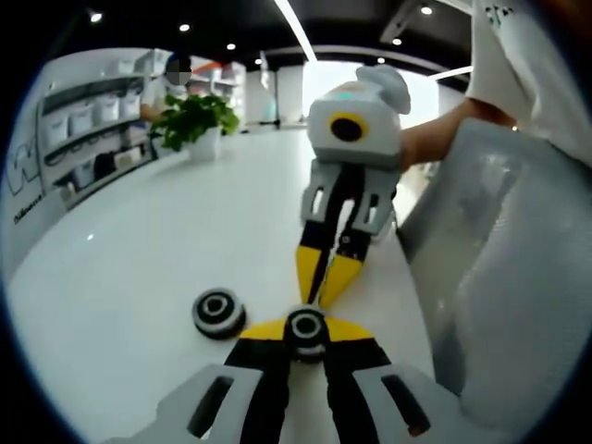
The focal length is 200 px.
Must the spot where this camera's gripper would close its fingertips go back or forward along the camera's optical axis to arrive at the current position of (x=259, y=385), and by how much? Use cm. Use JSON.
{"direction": "back", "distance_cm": 6.8}

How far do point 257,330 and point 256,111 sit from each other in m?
5.411

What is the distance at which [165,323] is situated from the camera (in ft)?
0.418

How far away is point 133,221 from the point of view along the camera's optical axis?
0.937 ft

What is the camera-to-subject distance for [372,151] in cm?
13.3

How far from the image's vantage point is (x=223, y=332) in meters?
0.116

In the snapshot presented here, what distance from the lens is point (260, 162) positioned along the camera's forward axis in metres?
0.581

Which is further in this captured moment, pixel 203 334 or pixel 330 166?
pixel 330 166

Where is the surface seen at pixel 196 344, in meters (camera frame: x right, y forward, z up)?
(-0.081, 0.117, -0.091)

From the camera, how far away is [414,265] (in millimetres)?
207

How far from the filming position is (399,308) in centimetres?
14.6

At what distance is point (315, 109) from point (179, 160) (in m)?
0.918

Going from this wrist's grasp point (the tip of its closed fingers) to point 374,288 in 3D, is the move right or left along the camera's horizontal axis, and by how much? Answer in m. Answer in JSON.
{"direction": "right", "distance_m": 0.064}

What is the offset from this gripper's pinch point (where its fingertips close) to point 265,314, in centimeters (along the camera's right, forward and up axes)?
(-3.2, 3.2, -1.2)

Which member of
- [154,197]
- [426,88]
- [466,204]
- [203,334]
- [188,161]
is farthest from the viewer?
[426,88]

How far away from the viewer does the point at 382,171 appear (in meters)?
0.150

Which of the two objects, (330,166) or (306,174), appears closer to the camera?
(330,166)

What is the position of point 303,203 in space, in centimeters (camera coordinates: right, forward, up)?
(0.2, 16.7, 2.1)

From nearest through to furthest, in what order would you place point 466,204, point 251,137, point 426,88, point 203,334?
point 203,334 → point 466,204 → point 251,137 → point 426,88

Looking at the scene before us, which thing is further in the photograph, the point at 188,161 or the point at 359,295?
the point at 188,161

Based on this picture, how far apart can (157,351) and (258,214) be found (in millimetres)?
230

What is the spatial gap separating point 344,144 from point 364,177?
3.4 centimetres

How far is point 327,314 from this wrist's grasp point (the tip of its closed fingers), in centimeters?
3.9

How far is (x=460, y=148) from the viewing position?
0.169m

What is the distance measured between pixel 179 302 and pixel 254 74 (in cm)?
566.8

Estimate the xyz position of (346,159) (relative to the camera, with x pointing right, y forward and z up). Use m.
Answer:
(0.038, 0.155, 0.057)

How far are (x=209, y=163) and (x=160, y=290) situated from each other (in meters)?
0.598
